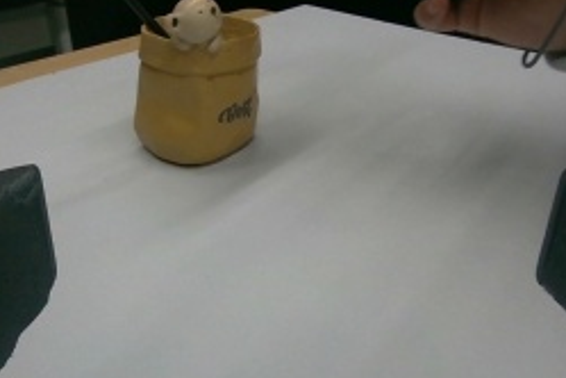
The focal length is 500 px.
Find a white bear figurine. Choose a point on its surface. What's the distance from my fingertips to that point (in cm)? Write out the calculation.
Where the fingertips would meet: pixel (283, 181), depth: about 10.8 cm
White bear figurine: pixel (192, 23), depth: about 26.5 cm
Forward = object depth - fingertip depth = 26.5 - 10.8 = 15.7 cm
Right of the fingertips: about -4.2 cm
Down from the fingertips: about -9.2 cm
Distance = sqrt(forward^2 + right^2 + down^2) = sqrt(15.7^2 + (-4.2)^2 + (-9.2)^2) = 18.7 cm
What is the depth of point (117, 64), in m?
0.48
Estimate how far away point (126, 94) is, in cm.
42.1
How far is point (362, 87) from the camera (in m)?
0.45
